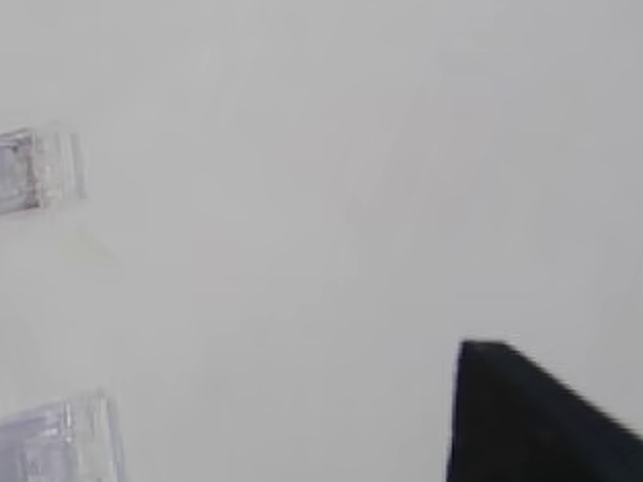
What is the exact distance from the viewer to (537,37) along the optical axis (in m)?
0.440

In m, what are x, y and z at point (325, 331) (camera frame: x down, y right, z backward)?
(0.032, 0.001, -0.357)

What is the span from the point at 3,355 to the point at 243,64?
16.3cm

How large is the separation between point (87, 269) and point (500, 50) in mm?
198

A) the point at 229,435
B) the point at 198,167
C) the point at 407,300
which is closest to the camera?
the point at 229,435

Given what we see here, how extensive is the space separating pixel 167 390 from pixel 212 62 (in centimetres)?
15.5

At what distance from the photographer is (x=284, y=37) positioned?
43.7 cm

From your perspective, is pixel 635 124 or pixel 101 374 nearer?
pixel 101 374

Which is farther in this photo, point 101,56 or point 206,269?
point 101,56

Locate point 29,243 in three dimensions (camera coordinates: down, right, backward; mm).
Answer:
(1, -111, -372)

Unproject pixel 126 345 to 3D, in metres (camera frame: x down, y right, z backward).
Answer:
(0.037, -0.069, -0.350)

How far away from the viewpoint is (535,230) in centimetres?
38.4

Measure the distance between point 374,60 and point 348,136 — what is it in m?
0.044

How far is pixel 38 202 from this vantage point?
38.3cm

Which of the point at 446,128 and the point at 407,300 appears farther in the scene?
the point at 446,128

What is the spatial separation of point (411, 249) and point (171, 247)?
89mm

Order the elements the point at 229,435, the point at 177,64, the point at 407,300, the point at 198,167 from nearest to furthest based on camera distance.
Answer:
the point at 229,435 < the point at 407,300 < the point at 198,167 < the point at 177,64

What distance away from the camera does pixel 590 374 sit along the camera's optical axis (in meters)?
0.352

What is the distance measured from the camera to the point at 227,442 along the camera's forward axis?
0.332 metres

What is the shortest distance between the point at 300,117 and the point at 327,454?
14.5 cm

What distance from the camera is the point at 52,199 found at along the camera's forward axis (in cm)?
38.4

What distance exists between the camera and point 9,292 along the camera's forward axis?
360mm

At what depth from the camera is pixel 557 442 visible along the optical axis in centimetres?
9.7
